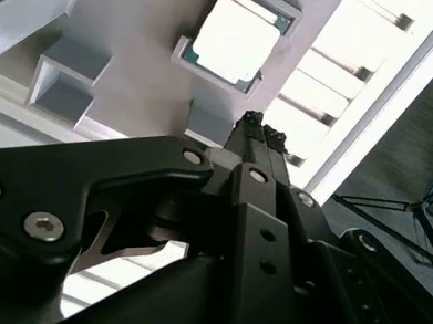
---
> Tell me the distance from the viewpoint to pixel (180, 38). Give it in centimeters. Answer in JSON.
{"answer_cm": 27.1}
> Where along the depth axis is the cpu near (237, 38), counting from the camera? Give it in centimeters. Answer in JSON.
{"answer_cm": 26.6}
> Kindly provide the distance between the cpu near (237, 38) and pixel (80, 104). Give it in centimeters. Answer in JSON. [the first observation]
{"answer_cm": 11.2}
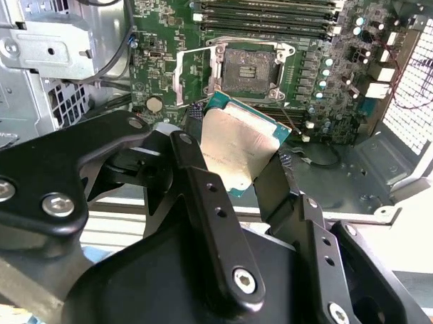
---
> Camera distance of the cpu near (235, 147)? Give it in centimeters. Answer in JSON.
{"answer_cm": 14.7}
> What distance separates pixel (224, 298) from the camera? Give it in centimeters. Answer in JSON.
{"answer_cm": 5.7}
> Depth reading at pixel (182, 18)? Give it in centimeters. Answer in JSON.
{"answer_cm": 31.0}
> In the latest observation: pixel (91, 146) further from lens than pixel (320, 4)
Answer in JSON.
{"answer": false}
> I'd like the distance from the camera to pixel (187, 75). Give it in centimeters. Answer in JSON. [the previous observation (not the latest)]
{"answer_cm": 29.6}
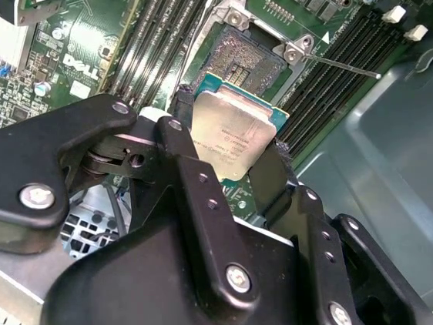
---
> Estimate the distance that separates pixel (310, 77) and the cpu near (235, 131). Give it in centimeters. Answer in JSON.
{"answer_cm": 10.5}
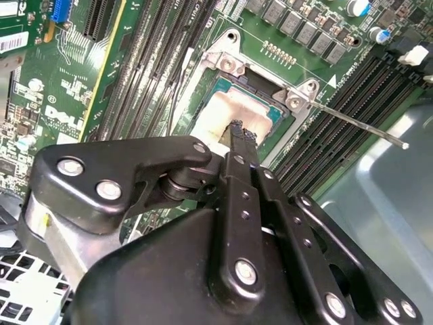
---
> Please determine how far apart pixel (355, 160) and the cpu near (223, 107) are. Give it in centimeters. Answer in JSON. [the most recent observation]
{"answer_cm": 10.3}
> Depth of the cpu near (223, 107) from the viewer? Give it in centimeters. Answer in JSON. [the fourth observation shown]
{"answer_cm": 16.2}
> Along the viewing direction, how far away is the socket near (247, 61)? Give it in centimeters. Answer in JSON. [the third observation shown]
{"answer_cm": 21.2}
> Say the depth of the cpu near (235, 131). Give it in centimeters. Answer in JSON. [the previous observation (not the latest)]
{"answer_cm": 14.5}
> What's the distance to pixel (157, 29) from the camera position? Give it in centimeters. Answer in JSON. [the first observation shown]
{"answer_cm": 28.1}
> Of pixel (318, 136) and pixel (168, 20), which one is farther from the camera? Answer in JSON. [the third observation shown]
{"answer": "pixel (318, 136)"}
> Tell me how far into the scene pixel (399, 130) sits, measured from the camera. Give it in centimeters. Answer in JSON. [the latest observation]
{"answer_cm": 17.4}
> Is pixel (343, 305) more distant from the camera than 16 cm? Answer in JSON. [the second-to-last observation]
{"answer": false}
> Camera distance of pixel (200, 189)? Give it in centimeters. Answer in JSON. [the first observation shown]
{"answer_cm": 11.1}
